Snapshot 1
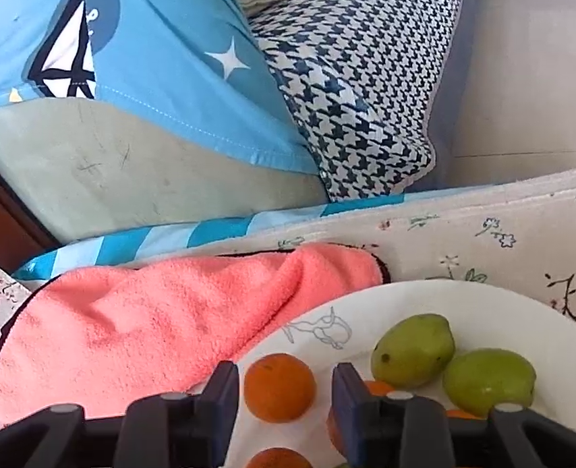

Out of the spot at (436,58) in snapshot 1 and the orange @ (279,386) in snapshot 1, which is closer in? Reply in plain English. The orange @ (279,386) in snapshot 1, it seems.
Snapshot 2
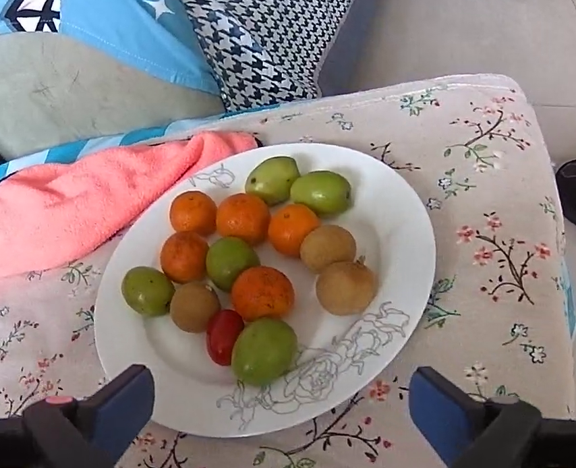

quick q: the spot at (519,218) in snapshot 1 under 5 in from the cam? no
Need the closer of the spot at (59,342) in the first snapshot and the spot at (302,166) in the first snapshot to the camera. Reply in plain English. It looks like the spot at (59,342) in the first snapshot is nearer.
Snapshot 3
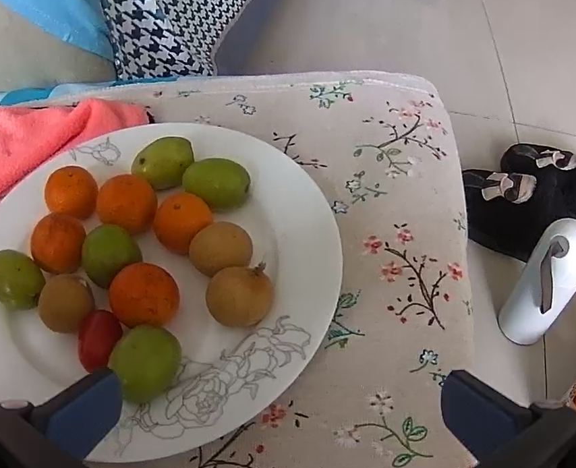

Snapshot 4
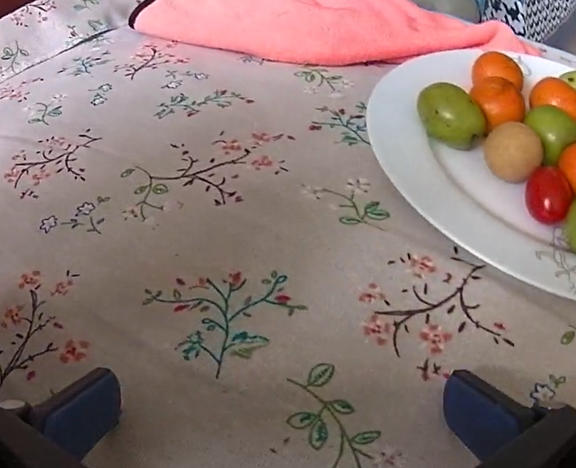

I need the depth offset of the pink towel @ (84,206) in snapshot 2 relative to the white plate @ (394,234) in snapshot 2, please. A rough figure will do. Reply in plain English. About 4 in.
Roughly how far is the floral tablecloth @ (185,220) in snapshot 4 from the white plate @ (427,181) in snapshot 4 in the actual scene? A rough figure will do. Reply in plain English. Just about 4 in.
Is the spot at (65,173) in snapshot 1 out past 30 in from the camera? no
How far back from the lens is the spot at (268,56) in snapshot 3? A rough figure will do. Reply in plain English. Somewhere near 38 in.
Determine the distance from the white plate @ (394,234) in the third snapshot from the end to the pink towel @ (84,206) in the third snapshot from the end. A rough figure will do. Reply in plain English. Around 9 in.
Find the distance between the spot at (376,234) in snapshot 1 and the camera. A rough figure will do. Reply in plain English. 11 in from the camera.
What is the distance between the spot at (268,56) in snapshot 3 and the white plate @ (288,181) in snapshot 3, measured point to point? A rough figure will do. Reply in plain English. approx 30 in
